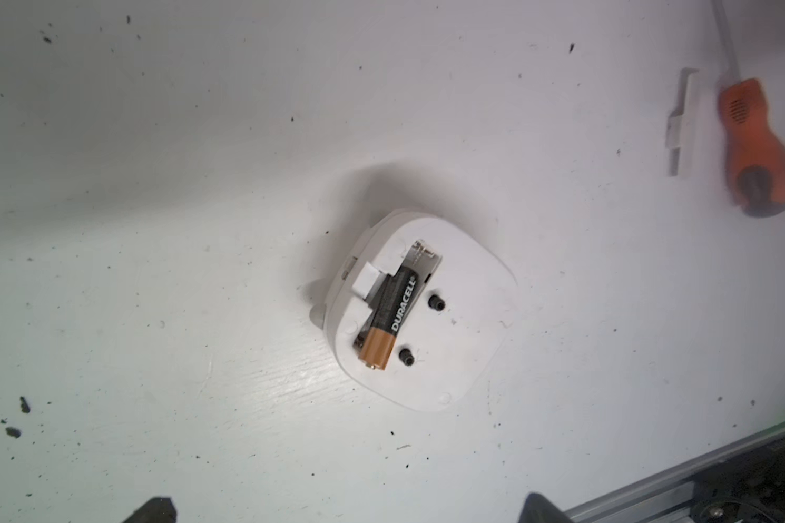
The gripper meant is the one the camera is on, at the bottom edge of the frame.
lateral delta fingertips to the battery near (x=381, y=317)
Right: 0.016 m
Project the fingertip-to-battery near (x=381, y=317) vector onto the approach axis: how long is it?
About 0.087 m
